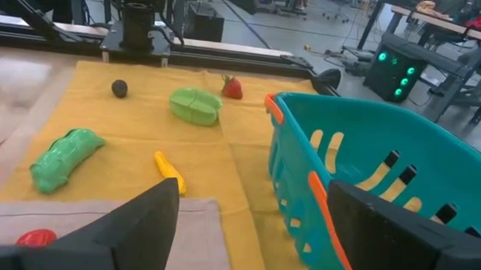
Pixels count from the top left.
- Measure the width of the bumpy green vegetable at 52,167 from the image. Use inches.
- About 1.2 in
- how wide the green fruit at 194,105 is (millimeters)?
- About 46 mm
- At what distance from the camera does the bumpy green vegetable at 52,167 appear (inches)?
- About 9.7 in
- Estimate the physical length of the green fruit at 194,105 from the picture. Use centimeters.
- About 7.0 cm
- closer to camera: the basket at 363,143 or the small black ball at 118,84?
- The basket
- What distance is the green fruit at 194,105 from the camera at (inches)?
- About 14.4 in
